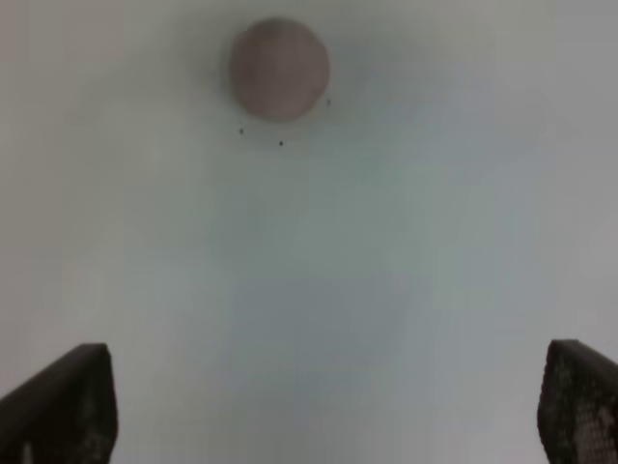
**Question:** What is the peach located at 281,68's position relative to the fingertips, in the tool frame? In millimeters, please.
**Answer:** 12 millimetres left / 26 millimetres up / 283 millimetres forward

